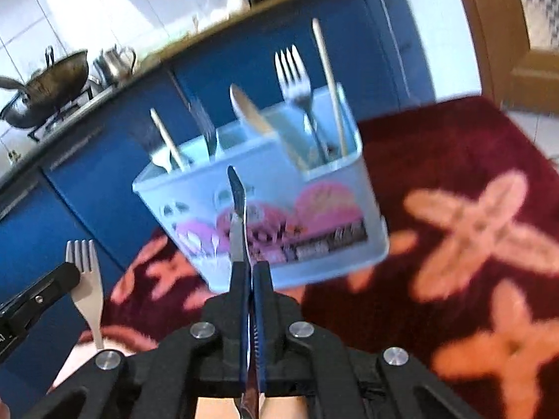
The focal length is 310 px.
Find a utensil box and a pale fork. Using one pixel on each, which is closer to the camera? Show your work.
Utensil box: at (316, 223), depth ≈ 23.2 cm
Pale fork: at (81, 252), depth ≈ 19.8 cm
Comparison: 19.8 < 23.2
Answer: pale fork
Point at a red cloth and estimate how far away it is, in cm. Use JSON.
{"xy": [501, 284], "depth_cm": 15.6}
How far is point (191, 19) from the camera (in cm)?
115.4
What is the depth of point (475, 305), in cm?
15.8
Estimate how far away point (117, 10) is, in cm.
98.7
